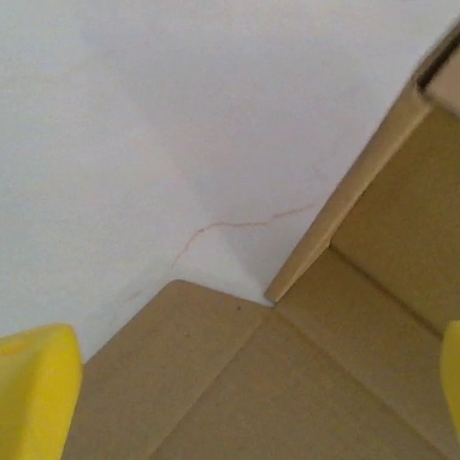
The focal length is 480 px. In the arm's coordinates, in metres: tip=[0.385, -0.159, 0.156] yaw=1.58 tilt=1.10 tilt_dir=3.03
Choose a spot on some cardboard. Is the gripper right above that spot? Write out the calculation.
Cardboard: pixel (247, 376)
Going straight down, the gripper lands at: (189, 440)
Error right in the image ≈ 0.025 m
Error up in the image ≈ 0.028 m
Image right, in the arm's axes = (cos(yaw), sin(yaw)) = (cos(1.58), sin(1.58)) = (-0.009, 1.000)
Image up, in the arm's axes = (-sin(yaw), cos(yaw)) = (-1.000, -0.009)
Move = error right × image right + error up × image up = 0.025 × (-0.009, 1.000) + 0.028 × (-1.000, -0.009) = (-0.028, 0.025) m
Target = tip + move = (0.385, -0.159) + (-0.028, 0.025) = (0.357, -0.134) m
Length of the move = √((-0.028)² + 0.025²) = 0.038 m
Lined up (within 0.02 m)? 0.038 ≥ 0.02, so no
